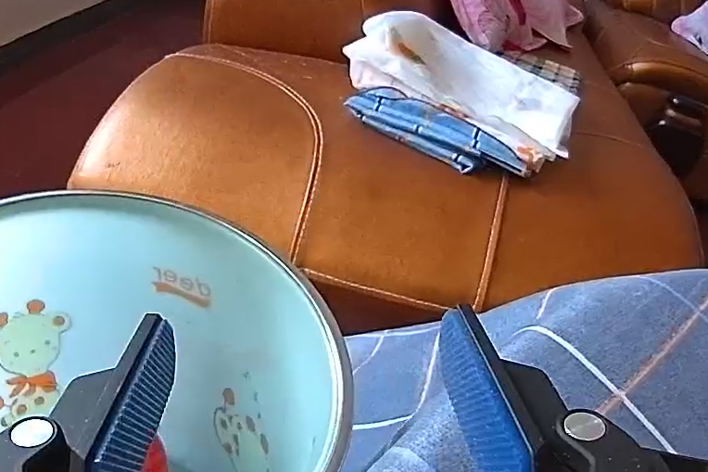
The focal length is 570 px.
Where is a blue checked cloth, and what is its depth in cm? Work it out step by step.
Location: (393, 114)
Opposite edges: (356, 93), (525, 177)
Apparent size = √((525 - 356)² + (177 - 93)²) = 189 px
Physical size ≈ 28.6 cm
Depth = focal length × physical size / apparent size = 570 × 28.6 / 189 = 86.3 cm
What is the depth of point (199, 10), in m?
2.56
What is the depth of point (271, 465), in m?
0.29
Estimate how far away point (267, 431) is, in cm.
30.0
